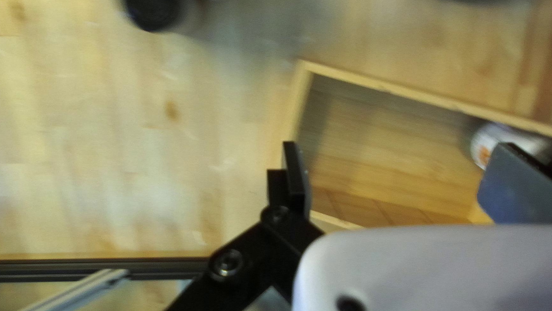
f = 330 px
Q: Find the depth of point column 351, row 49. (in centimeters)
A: approx. 36.3cm
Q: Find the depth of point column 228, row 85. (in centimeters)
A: approx. 36.5cm
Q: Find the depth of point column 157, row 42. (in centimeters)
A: approx. 34.3cm
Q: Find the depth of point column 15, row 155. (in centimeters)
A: approx. 37.2cm
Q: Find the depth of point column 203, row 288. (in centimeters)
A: approx. 9.7cm
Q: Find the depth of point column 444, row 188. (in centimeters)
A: approx. 42.1cm
